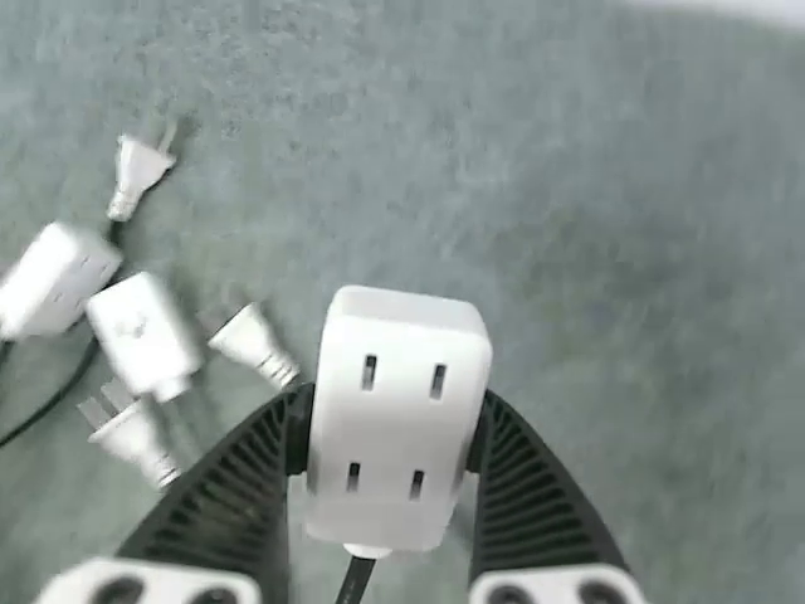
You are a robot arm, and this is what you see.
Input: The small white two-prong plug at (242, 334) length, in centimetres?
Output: 4.6
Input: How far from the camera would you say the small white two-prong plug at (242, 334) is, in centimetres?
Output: 26.5
